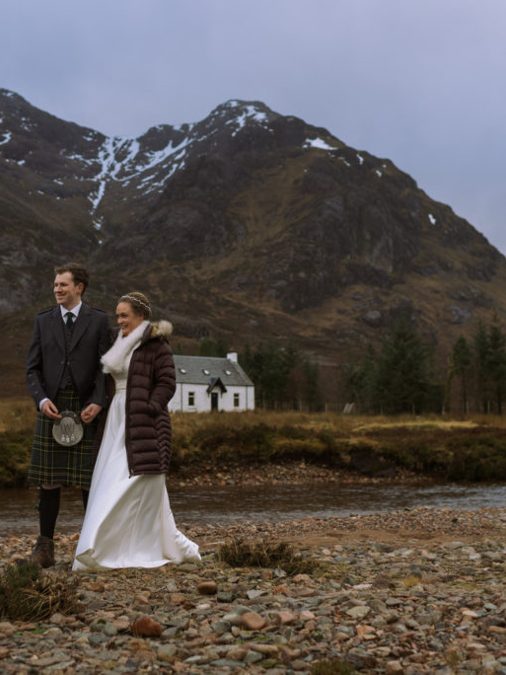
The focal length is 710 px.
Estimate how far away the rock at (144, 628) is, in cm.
509.0
